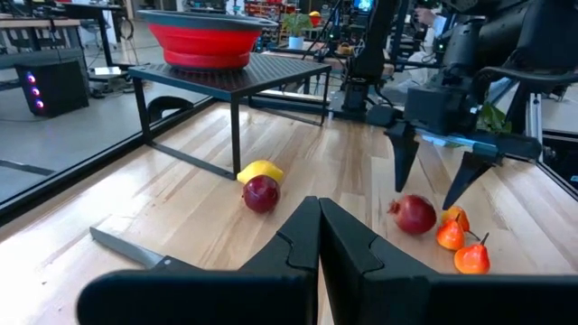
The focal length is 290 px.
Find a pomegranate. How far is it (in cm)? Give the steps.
Position in the image: (415, 215)
Endpoints: (402, 197), (426, 232)
Size in pixels = √((426 − 402)² + (232 − 197)²) = 42 px
True size ≈ 5.0 cm
Depth = focal length × true size ÷ size in pixels = 290 × 5.0 ÷ 42 = 34.5 cm
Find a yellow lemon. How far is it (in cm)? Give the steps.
Position in the image: (260, 170)
Endpoints: (240, 172), (282, 171)
Size in pixels = √((282 − 240)² + (172 − 171)²) = 42 px
True size ≈ 6.0 cm
Depth = focal length × true size ÷ size in pixels = 290 × 6.0 ÷ 42 = 41.4 cm
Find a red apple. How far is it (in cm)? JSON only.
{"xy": [262, 193], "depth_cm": 36.5}
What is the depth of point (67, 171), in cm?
41.1
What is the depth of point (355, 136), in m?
0.66
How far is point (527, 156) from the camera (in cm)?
27.9
